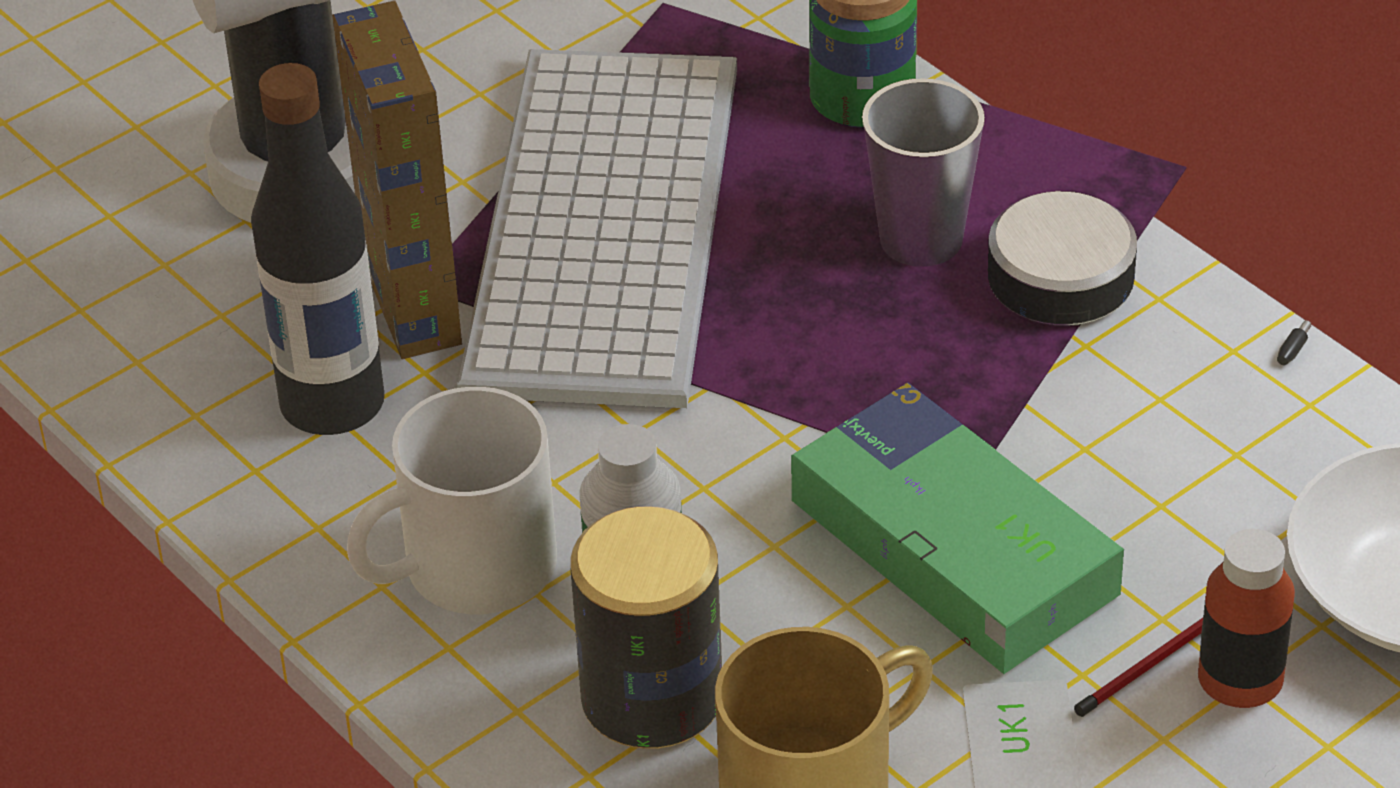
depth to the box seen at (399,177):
6.5 feet.
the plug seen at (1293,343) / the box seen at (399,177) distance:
1.7 feet.
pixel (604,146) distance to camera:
7.2 feet.
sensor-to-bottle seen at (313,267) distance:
6.4 feet.
